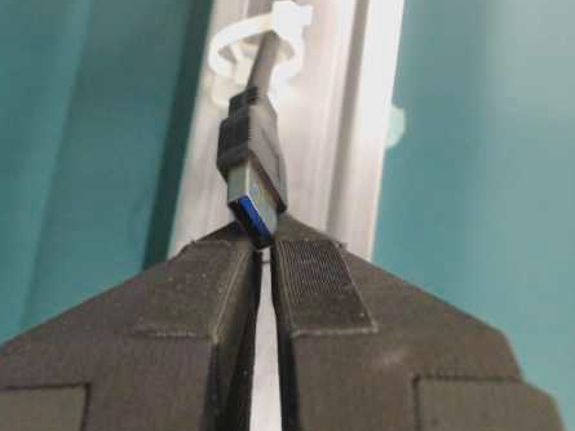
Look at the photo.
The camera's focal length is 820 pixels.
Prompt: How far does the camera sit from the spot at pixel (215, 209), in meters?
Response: 0.242 m.

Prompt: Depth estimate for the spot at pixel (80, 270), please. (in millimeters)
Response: 264 mm.

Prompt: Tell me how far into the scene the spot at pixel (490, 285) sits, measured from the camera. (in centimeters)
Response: 27.6 cm.

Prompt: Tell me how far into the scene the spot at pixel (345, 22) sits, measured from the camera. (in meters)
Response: 0.265 m.

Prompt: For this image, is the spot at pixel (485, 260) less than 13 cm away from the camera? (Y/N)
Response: N.

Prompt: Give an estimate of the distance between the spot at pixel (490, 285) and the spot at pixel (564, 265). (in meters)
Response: 0.027 m.

